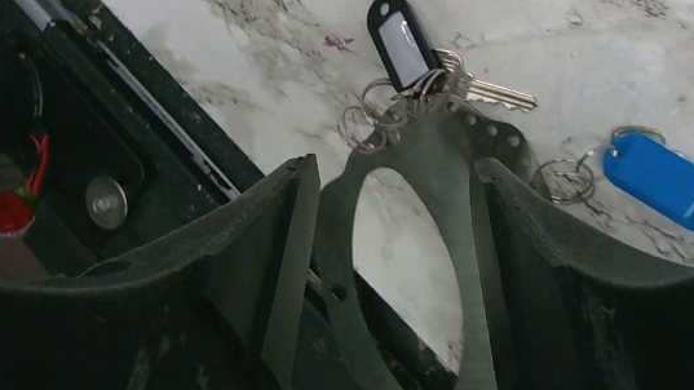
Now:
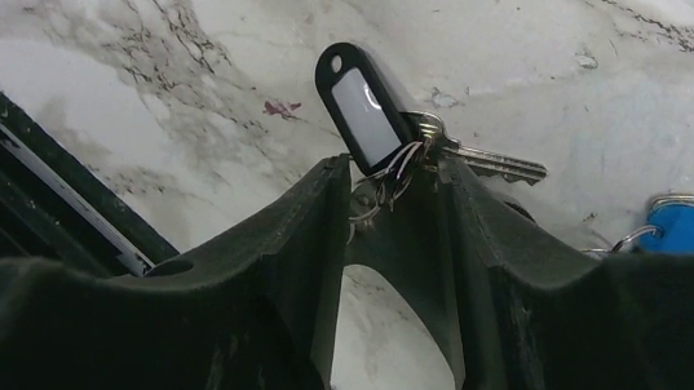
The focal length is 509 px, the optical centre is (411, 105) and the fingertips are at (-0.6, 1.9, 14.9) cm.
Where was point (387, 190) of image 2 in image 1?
[414, 108]
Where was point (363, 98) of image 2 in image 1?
[403, 37]
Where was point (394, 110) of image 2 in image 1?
[427, 48]
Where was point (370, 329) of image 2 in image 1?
[389, 221]
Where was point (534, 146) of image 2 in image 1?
[529, 82]
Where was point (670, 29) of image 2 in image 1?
out of view
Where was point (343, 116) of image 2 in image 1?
[386, 50]
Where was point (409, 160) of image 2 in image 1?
[432, 82]
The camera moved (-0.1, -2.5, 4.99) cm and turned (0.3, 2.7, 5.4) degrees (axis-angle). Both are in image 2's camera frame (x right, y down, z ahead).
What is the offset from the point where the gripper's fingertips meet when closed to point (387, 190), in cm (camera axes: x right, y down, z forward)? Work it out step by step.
Match in image 1: (414, 108)
Lens distortion: small
Without the rotation = (414, 108) rotated by (-0.3, -2.7, -5.4) degrees = (390, 111)
Disparity in y = 111 - 190 = -79 px
Pixels from centre = 111 - 105 = 6 px
Depth = (focal length * move down - pixels from centre * move ahead) / disparity = (509 * (-2.5) - 6 * 4.99) / (-79) = (-1272.5 - 29.94) / (-79) = -1302.44 / (-79) = 16.5 cm
Right of the camera = (x - centre x) * depth / focal length = (387 - 411) * 16.5 / 509 = -0.8 cm
Down from the camera = (y - centre y) * depth / focal length = (190 - 105) * 16.5 / 509 = 2.8 cm
Offset = (right, down, depth) - fingertips = (-0.8, 2.8, 16.5) - (-0.6, 1.9, 14.9) = (-0.2, 0.9, 1.6) cm
Between the fingers? maybe
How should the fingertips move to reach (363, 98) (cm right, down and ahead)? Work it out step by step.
Match in image 1: (403, 37)
Lens distortion: small
Without the rotation = (403, 37) rotated by (-0.3, -2.7, -5.4) degrees = (373, 42)
Disparity in y = 42 - 98 = -56 px
Pixels from centre = 42 - 105 = -63 px
Depth = (focal length * move down - pixels from centre * move ahead) / disparity = (509 * (-2.5) - (-63) * 4.99) / (-56) = (-1272.5 - (-314.37)) / (-56) = -958.13 / (-56) = 17.1 cm
Right of the camera = (x - centre x) * depth / focal length = (363 - 411) * 17.1 / 509 = -1.6 cm
Down from the camera = (y - centre y) * depth / focal length = (98 - 105) * 17.1 / 509 = -0.2 cm
Offset = (right, down, depth) - fingertips = (-1.6, -0.2, 17.1) - (-0.6, 1.9, 14.9) = (-1.0, -2.1, 2.2) cm
Between the fingers? no
